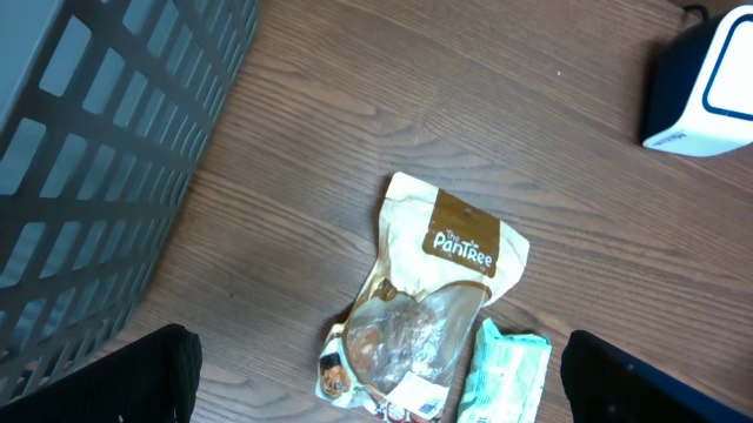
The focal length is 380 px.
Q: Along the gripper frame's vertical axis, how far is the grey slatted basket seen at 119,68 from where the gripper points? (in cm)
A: up 5.6 cm
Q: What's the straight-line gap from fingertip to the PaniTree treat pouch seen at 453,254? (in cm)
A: ~24.4 cm
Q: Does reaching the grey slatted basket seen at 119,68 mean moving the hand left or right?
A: left
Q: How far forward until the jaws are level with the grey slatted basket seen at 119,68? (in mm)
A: ~104 mm
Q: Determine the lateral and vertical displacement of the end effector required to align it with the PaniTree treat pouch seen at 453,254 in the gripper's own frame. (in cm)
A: right 6.5 cm, then down 10.6 cm
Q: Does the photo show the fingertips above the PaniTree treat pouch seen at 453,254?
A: no
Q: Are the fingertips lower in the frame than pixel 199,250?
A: yes
